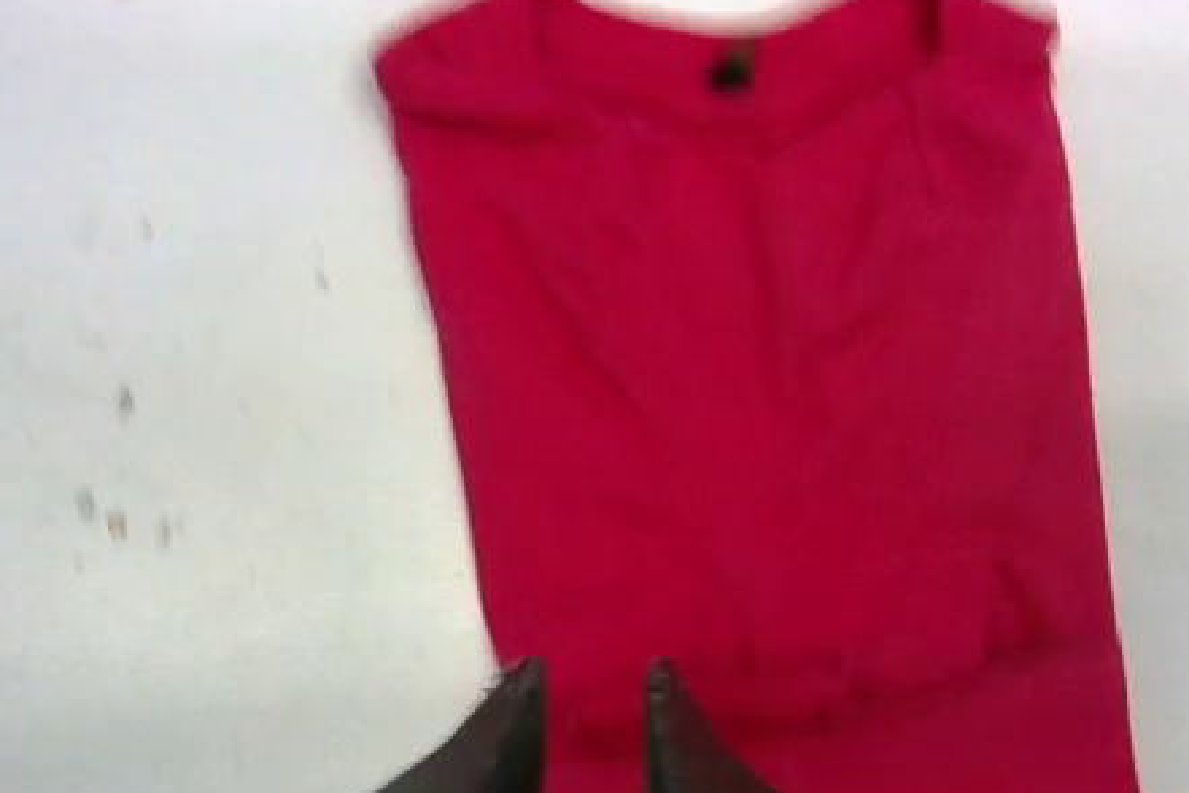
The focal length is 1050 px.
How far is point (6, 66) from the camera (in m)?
0.32
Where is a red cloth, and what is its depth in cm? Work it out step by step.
Position in the image: (761, 319)
Opposite edges: (483, 602), (1100, 499)
Size in pixels = sqrt((1100 - 483)^2 + (602 - 499)^2) = 626 px
Physical size: about 22.2 cm
Distance from the camera = focal length * physical size / size in pixels = 1050 * 22.2 / 626 = 37.2 cm
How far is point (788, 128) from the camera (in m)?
0.36
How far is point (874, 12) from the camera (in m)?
0.37
